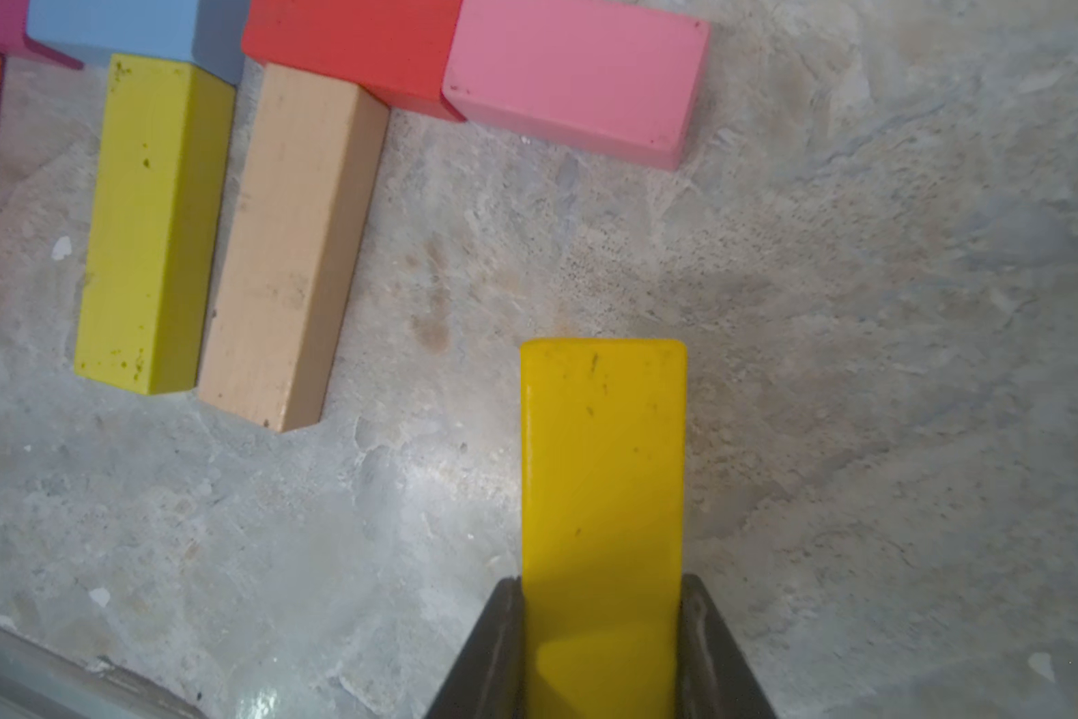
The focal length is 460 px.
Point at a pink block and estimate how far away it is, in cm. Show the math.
Pixel: (567, 68)
Opposite edges: (454, 38), (695, 98)
Size in the image = sqrt((695 - 454)^2 + (98 - 38)^2) = 248 px
True size: about 6.1 cm
Depth = focal length * true size / size in the image = 460 * 6.1 / 248 = 11.3 cm
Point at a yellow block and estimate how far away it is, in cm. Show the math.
Pixel: (603, 401)
Opposite edges: (522, 529), (681, 529)
Size in the image = 681 - 522 = 159 px
True size: about 2.8 cm
Depth = focal length * true size / size in the image = 460 * 2.8 / 159 = 8.1 cm
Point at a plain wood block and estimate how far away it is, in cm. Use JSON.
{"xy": [321, 123], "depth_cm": 12.2}
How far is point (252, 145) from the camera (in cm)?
12.6
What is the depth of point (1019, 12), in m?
0.10
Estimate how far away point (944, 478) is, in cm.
11.0
